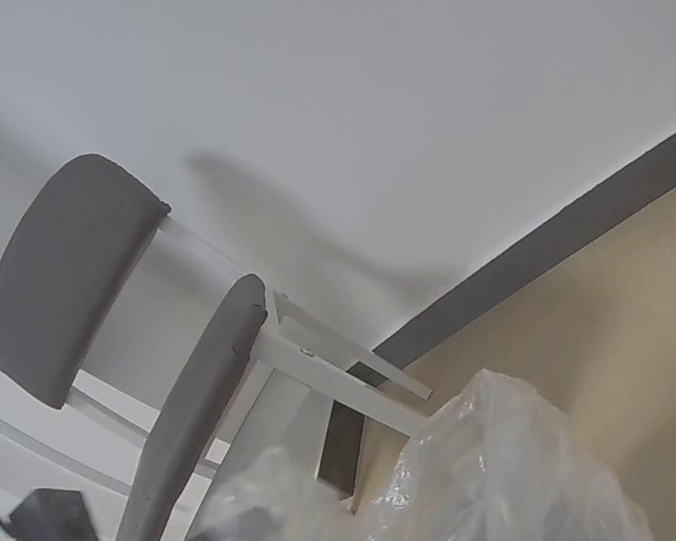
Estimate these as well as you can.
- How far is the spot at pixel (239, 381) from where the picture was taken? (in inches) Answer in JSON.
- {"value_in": 14.7}
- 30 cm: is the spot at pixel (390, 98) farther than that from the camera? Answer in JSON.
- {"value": true}
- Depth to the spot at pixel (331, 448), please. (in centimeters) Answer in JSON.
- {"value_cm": 93.1}
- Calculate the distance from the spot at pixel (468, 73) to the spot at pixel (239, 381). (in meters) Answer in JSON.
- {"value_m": 0.507}
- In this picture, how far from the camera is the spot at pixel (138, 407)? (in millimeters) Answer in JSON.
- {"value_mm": 768}
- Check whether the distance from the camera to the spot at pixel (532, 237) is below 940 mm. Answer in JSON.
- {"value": true}
